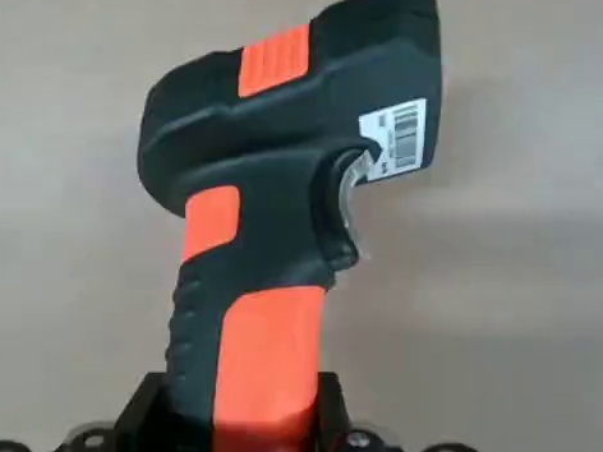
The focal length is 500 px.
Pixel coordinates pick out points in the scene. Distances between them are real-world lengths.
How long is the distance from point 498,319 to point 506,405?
0.147ft

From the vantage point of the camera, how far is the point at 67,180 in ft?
0.833

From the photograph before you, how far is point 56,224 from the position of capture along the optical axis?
0.256 metres

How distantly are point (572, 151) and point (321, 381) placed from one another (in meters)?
0.182

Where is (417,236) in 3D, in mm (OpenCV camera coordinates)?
(57, 6, 250)

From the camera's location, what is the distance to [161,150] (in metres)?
0.134

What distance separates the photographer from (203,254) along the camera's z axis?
0.126m

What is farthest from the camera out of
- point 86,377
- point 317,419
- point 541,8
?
point 86,377

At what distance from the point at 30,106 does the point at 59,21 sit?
47 mm

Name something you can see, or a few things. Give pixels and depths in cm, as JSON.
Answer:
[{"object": "black-and-orange scanner", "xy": [281, 152], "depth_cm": 12.7}]

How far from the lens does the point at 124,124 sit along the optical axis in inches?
9.86

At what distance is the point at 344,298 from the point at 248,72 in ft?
0.499

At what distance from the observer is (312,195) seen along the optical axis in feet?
0.403

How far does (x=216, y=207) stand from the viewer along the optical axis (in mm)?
129

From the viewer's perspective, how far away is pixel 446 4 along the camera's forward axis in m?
0.241

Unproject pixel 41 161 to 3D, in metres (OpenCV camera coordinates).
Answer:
(-0.137, -0.034, 0.254)

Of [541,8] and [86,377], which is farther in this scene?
[86,377]

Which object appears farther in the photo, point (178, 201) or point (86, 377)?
point (86, 377)
